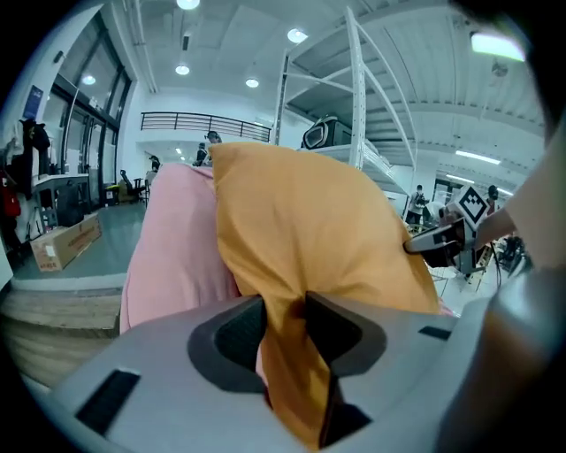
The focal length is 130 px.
what depth is the pink cushion at (172, 252) at
Reply in plain English.
The camera is 0.131 m from the pink cushion at (172, 252).
Along the viewing direction, how far away is pixel (271, 286)? Reply in plain English.
Around 0.092 m.
Out of pixel (172, 264) and pixel (200, 218), which one is the farther away? Reply in plain English.
That's pixel (200, 218).
Which is the closer of the two, pixel (216, 128) or pixel (215, 281)? Reply in plain English.
Going with pixel (215, 281).
closer one? pixel (325, 239) / pixel (289, 319)
Reply in plain English.
Pixel (289, 319) is closer.
